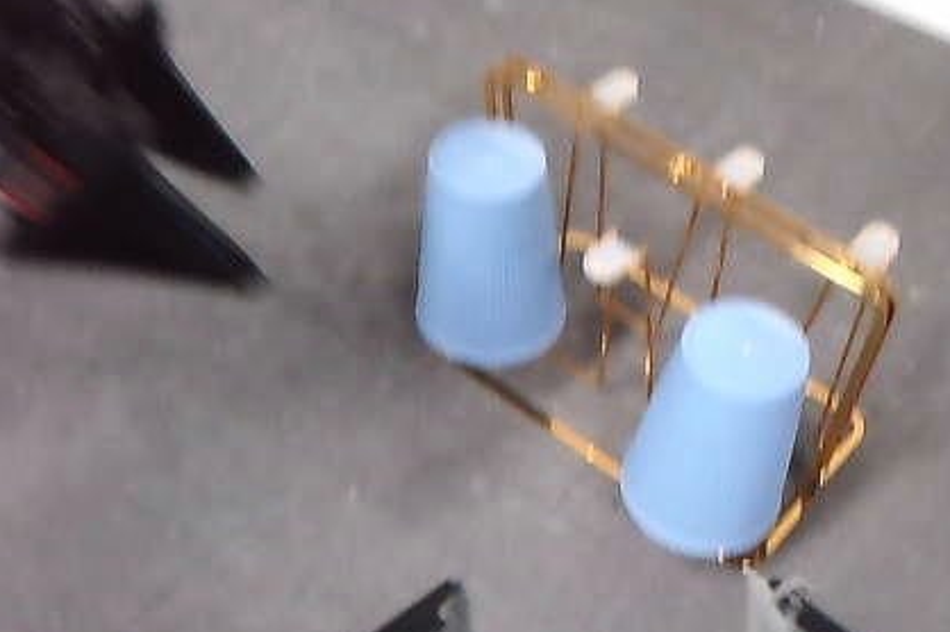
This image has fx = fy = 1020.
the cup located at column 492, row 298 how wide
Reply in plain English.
The physical width of the cup located at column 492, row 298 comes out to 65mm.
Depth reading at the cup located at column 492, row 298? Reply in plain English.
In camera coordinates, the cup located at column 492, row 298 has a depth of 506mm.
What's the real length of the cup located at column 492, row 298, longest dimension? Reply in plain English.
The length of the cup located at column 492, row 298 is about 128mm.
